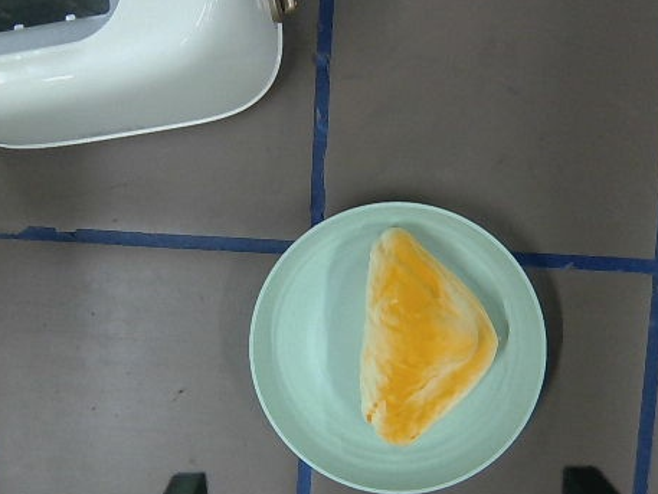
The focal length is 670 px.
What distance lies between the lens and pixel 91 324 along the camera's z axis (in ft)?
1.60

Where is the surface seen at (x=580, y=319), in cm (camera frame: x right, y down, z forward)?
(17.4, 5.0, 46.2)

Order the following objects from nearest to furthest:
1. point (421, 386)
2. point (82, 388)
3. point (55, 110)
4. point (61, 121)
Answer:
point (55, 110)
point (61, 121)
point (421, 386)
point (82, 388)

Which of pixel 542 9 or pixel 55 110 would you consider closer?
pixel 55 110

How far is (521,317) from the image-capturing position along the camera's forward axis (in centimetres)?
45.1

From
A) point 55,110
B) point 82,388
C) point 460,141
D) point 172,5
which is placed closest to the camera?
point 172,5

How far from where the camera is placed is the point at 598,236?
45.8 centimetres

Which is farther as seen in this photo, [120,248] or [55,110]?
[120,248]

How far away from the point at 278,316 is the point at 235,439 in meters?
0.10

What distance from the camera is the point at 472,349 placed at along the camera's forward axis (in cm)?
43.0

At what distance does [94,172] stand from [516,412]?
13.37 inches

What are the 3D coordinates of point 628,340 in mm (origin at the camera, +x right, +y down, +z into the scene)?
(207, 65, 461)

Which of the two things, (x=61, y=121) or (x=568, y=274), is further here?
(x=568, y=274)

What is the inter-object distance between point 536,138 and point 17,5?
32.4 cm

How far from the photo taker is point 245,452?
1.598 ft

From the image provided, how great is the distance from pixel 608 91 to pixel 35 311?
433mm

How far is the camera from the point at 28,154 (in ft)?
1.59

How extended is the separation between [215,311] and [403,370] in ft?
0.47

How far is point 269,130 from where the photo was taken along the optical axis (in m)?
0.47

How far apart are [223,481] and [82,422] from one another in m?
0.11

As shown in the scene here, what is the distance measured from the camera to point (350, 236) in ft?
1.51

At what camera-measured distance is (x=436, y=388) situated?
0.43 metres

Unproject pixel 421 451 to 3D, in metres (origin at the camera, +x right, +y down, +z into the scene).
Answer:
(0.065, 0.143, 0.468)
